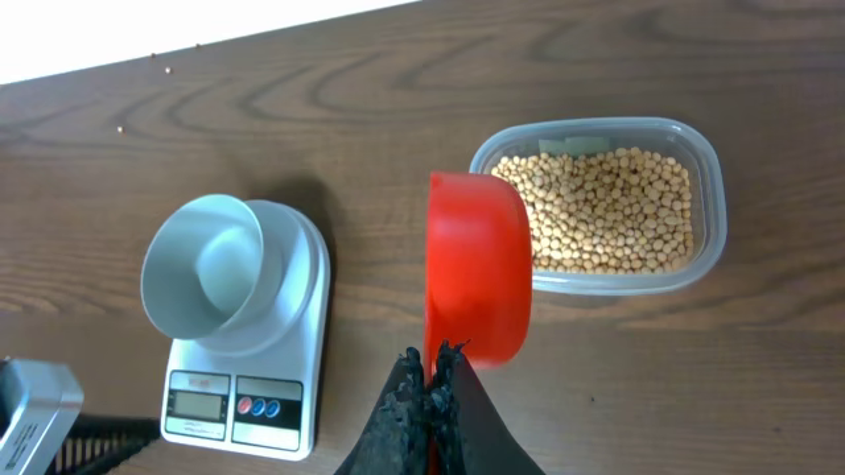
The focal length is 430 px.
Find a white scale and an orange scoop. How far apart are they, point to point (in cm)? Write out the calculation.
White scale: pixel (242, 384), depth ~ 37.1 cm
Orange scoop: pixel (479, 231), depth ~ 10.7 cm
Offset across the image ~ 21.3 cm
Depth offset = 37.1 - 10.7 = 26.4 cm
Total distance = sqrt(offset across the image**2 + depth offset**2) = sqrt(21.3**2 + 26.4**2) = 33.9 cm
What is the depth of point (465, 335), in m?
0.105
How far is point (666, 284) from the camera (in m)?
0.257
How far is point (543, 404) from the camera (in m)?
0.318
